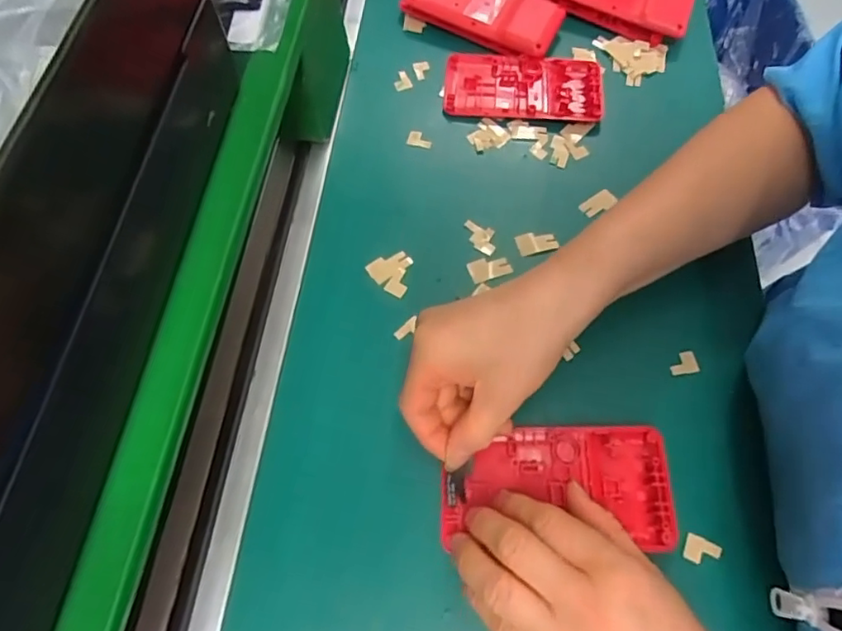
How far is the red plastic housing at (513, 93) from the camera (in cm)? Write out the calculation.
Endpoints: (443, 84), (603, 94)
Real size ≈ 12.6 cm
Size in pixels = √((603 - 443)² + (94 - 84)²) = 160 px
Focal length ≈ 580 px
Distance = focal length × real size / size in pixels = 580 × 12.6 / 160 = 45.7 cm
